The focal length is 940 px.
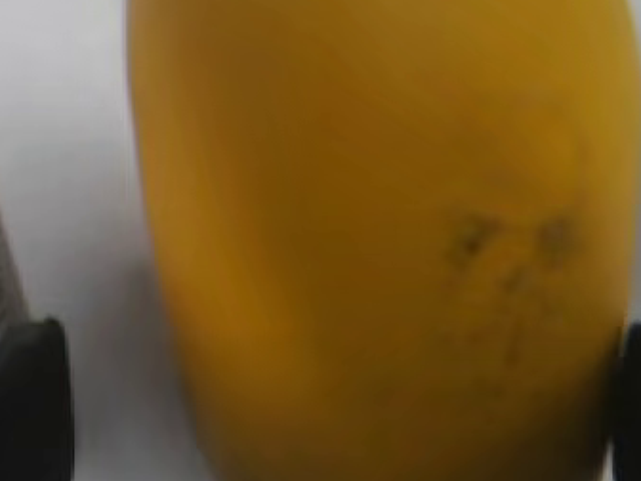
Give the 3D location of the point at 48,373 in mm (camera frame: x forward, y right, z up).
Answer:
(113, -32, -15)

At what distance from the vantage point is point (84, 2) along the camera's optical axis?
0.140m

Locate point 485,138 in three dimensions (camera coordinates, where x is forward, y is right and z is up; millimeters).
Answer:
(100, 18, 11)

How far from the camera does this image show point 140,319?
15.5 centimetres

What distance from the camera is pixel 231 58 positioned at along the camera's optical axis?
101 millimetres

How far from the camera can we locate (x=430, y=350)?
104 mm

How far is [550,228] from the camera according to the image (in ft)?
0.339

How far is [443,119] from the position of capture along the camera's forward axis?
10.0cm

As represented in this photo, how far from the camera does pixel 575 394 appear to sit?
0.361 ft

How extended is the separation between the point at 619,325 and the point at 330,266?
0.038 metres

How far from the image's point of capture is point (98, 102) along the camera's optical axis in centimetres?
14.4

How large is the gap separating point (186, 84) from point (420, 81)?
0.026 metres

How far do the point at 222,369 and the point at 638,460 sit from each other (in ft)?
0.164

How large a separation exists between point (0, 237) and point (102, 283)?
0.017 metres

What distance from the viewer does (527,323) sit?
10.5 cm

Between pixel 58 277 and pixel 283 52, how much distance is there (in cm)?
6.9

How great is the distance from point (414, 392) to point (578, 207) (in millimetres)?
27

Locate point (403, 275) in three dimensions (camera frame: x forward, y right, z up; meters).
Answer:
(0.102, 0.009, -0.004)
